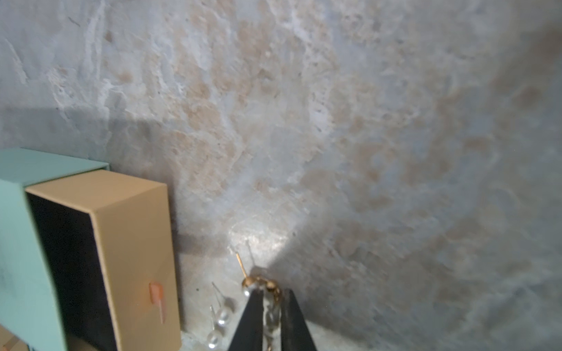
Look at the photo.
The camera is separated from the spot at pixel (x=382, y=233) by 78 millimetres.
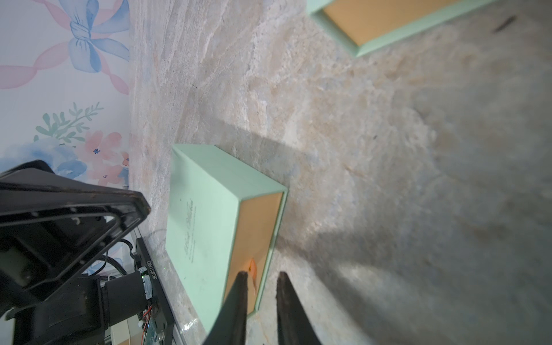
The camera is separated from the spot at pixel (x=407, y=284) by 73 millimetres.
